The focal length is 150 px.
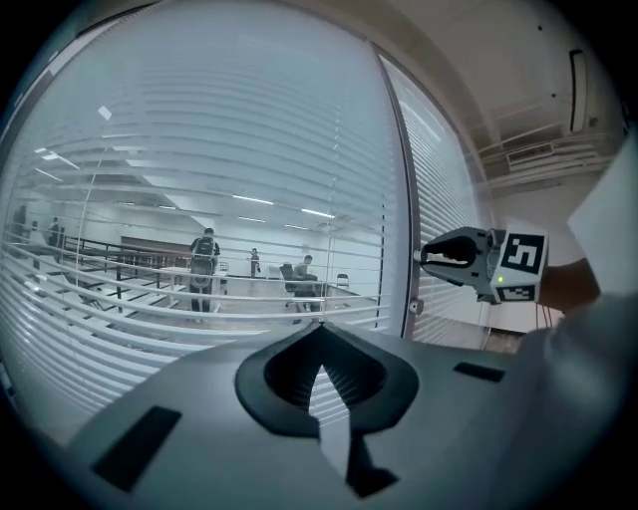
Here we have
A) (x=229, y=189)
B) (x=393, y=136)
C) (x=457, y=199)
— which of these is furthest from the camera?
(x=457, y=199)

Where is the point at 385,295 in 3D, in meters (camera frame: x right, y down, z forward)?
(0.119, 0.076, 0.260)

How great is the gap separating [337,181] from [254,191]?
12.3 cm

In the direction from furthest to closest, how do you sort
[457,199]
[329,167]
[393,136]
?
[457,199], [393,136], [329,167]

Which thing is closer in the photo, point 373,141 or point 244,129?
point 244,129

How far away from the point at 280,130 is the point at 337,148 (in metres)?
0.10

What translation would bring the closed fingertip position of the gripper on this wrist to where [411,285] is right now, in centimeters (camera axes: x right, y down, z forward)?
(15.9, 0.4, 14.0)

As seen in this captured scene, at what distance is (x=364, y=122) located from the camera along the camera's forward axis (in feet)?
0.82

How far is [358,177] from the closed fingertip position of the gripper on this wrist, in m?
0.23

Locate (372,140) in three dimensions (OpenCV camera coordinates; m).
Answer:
(0.106, -0.232, 0.256)

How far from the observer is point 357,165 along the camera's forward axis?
23.6cm

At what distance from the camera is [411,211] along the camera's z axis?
263mm

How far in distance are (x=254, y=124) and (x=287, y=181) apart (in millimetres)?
103

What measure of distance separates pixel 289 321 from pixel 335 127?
322 millimetres

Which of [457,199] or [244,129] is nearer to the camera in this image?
[244,129]

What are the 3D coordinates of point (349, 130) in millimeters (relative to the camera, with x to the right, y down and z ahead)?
(54, -231, 232)

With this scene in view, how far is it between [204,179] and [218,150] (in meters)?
0.04

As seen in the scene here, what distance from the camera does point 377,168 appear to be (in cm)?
25.6

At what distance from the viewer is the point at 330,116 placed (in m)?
0.21

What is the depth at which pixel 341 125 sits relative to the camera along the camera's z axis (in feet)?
0.74

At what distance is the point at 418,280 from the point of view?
25.8 centimetres

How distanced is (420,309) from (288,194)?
296 millimetres

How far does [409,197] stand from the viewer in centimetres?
26.6

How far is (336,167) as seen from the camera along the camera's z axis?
21.8 centimetres

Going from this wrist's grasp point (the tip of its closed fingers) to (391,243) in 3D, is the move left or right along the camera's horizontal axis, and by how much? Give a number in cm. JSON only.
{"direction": "right", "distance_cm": 12.6}

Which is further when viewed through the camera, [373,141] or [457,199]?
[457,199]
